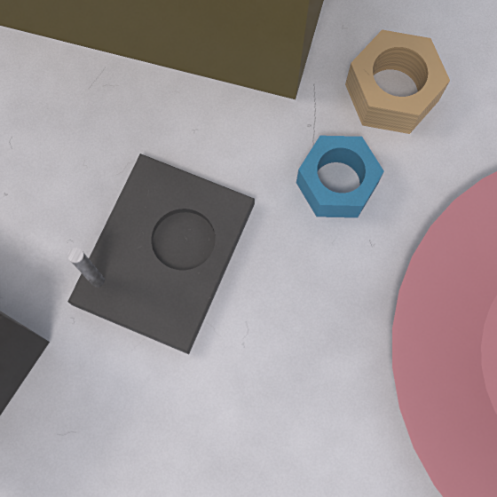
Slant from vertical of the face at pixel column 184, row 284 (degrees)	90
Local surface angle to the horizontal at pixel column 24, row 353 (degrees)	90
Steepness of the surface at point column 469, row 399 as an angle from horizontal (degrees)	24
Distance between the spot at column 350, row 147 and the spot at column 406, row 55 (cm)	5.4
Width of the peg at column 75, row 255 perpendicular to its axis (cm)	0.6
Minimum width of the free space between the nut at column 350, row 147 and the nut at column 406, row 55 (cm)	1.3
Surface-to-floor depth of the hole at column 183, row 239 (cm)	0.5
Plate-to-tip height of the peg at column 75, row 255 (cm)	4.2
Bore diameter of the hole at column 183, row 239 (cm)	2.8
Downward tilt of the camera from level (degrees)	75
